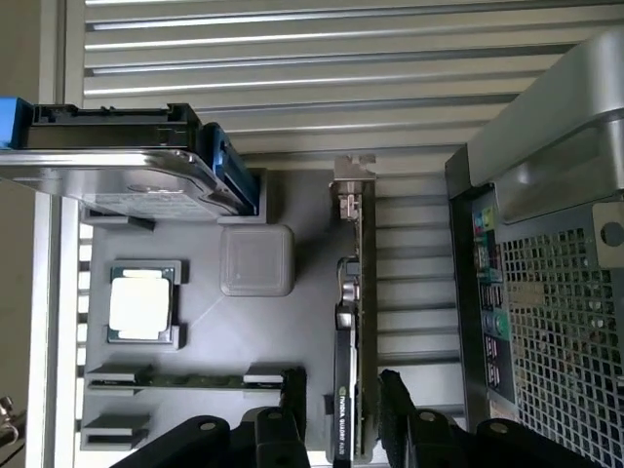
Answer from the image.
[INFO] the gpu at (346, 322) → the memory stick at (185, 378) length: 139 mm
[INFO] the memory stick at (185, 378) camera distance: 276 mm
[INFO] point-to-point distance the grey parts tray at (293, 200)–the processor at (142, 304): 135 mm
